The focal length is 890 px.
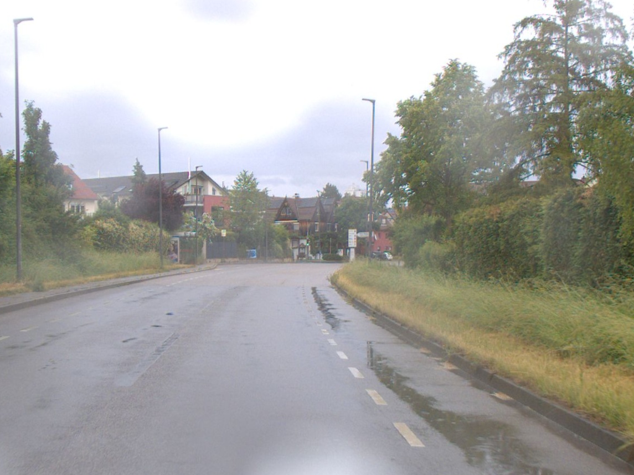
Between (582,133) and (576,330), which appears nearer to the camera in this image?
(576,330)

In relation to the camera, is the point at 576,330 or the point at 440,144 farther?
the point at 440,144

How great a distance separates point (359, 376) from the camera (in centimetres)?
1123

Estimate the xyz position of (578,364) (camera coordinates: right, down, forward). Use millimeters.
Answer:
(2845, 1315, 9930)

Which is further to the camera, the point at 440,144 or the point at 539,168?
the point at 440,144

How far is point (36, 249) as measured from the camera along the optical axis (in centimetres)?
3527

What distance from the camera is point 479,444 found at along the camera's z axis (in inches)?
290

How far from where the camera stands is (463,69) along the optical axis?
53.2 meters

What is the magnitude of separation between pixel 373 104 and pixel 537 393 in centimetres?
3394

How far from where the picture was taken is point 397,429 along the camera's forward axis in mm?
7874

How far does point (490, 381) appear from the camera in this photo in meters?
10.8

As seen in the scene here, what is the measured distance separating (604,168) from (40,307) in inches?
524

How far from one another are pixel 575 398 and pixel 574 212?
1495cm

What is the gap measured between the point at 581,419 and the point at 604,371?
163cm

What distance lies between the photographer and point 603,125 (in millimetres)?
16816

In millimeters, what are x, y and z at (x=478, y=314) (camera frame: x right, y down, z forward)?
(2681, 1231, 15101)

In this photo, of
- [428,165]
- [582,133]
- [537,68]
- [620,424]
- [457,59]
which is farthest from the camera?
[457,59]

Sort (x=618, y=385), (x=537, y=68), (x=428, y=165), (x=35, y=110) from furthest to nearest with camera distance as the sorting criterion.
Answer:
(x=428, y=165)
(x=35, y=110)
(x=537, y=68)
(x=618, y=385)

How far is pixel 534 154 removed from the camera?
33.4 m

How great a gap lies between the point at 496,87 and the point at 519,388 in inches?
1047

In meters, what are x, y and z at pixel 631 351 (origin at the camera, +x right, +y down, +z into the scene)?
(3.28, 1.14, 9.56)

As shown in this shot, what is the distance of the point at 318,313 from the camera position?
2206 cm

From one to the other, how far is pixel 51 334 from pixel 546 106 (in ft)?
75.8
